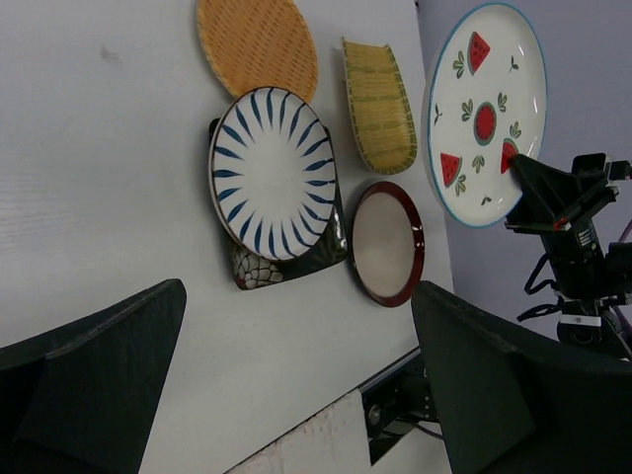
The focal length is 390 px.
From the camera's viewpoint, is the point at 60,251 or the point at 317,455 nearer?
the point at 60,251

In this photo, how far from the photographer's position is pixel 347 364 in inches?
22.03

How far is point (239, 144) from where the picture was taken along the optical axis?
41.0cm

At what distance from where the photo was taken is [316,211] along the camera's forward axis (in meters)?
0.509

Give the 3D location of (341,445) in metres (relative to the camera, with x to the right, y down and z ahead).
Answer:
(0.041, 0.286, 0.541)

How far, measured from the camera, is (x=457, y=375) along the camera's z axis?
104mm

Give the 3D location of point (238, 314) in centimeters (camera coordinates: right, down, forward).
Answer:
(-8.4, 8.1, 43.8)

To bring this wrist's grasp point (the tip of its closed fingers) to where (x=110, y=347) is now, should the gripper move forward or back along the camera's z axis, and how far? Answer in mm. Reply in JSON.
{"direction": "back", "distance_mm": 54}

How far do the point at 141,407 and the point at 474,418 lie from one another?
93mm

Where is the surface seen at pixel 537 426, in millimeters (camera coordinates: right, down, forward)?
(40, 32, 67)

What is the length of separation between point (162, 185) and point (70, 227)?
0.304 ft

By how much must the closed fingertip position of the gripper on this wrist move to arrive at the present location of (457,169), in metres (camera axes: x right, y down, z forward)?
(0.141, -0.086, 0.210)

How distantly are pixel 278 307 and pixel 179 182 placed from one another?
190 mm

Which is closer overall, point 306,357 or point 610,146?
point 306,357

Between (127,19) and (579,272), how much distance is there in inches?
21.78

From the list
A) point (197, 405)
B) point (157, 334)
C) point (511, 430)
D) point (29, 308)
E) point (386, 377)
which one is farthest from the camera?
point (386, 377)

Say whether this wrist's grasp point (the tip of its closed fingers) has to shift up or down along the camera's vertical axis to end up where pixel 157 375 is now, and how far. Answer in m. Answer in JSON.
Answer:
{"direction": "down", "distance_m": 0.026}

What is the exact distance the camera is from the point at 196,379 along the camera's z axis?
39.8 cm

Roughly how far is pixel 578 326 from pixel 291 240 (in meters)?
0.346

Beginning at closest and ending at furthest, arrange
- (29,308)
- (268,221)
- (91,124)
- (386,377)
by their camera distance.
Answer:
1. (29,308)
2. (91,124)
3. (268,221)
4. (386,377)

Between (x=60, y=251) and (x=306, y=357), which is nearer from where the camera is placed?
(x=60, y=251)

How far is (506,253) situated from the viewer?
78.4 cm

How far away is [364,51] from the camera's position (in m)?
0.599

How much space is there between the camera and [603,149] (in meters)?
0.645

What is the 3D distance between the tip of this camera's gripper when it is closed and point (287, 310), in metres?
0.346

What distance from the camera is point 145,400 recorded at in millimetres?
116

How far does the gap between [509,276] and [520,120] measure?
1.529 feet
